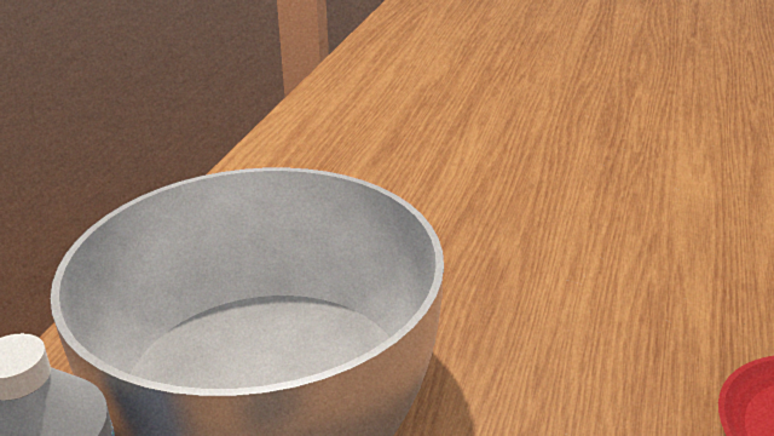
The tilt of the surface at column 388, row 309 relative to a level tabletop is 71 deg.
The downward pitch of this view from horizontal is 32 deg.
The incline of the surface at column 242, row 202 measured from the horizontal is 87 deg.
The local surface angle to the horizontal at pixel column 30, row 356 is 1 deg.
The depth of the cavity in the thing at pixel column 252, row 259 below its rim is 9.8 cm.
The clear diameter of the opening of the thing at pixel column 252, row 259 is 22.3 cm.
